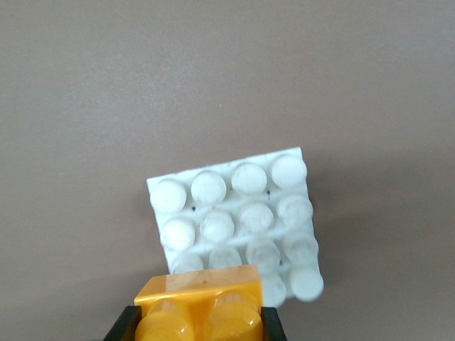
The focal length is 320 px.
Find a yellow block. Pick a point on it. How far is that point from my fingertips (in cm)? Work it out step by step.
Where the fingertips would meet: pixel (200, 322), depth: about 16.4 cm
Yellow block: pixel (202, 309), depth: about 15.7 cm
Forward = object depth - fingertip depth = 15.7 - 16.4 = -0.7 cm
Right of the fingertips: about 0.2 cm
Down from the fingertips: about -0.9 cm
Distance = sqrt(forward^2 + right^2 + down^2) = sqrt((-0.7)^2 + 0.2^2 + (-0.9)^2) = 1.2 cm
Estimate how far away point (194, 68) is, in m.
0.25
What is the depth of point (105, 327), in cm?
28.8
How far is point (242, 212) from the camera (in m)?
0.26
